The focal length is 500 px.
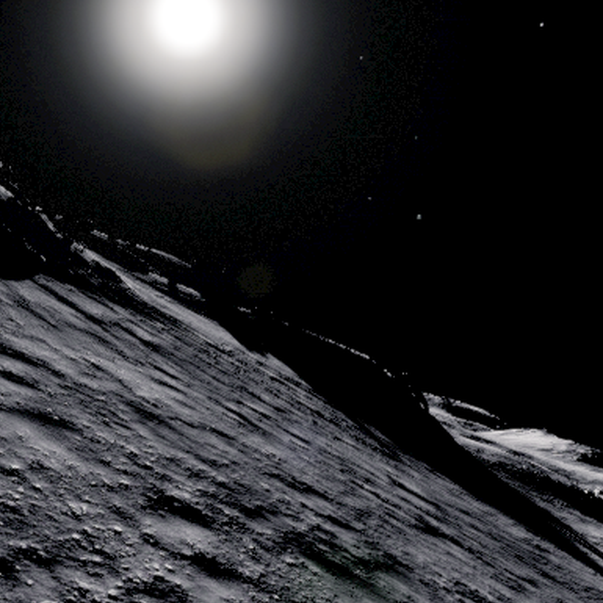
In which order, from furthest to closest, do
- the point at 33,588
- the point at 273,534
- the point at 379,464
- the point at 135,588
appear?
the point at 379,464
the point at 273,534
the point at 135,588
the point at 33,588

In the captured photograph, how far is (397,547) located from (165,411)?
510 centimetres

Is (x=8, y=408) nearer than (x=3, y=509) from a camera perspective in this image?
No

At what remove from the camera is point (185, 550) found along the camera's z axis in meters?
5.08

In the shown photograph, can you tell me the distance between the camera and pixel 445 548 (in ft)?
35.6

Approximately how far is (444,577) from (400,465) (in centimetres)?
1003

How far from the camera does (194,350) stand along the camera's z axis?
60.2 feet

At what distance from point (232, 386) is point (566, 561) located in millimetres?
14406

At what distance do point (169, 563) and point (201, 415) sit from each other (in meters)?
5.82

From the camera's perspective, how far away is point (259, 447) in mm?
10549

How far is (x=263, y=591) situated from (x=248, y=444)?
17.2 feet

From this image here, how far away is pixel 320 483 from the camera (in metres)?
10.4

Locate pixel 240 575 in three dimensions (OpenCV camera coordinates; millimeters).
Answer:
(-682, 3043, 5193)

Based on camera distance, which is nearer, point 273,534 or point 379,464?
point 273,534

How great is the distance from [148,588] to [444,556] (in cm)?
794

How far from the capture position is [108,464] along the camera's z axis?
19.8ft

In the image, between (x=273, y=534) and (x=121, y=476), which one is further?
(x=273, y=534)

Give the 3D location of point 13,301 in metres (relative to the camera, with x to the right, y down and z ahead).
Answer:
(-6.26, 0.07, 10.56)

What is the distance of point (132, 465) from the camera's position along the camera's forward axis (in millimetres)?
6350

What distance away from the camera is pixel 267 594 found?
5121 millimetres

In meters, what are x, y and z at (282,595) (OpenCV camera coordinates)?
(-0.22, 3.31, 5.26)

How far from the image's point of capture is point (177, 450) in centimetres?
778

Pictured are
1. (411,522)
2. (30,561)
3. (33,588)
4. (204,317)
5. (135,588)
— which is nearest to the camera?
(33,588)
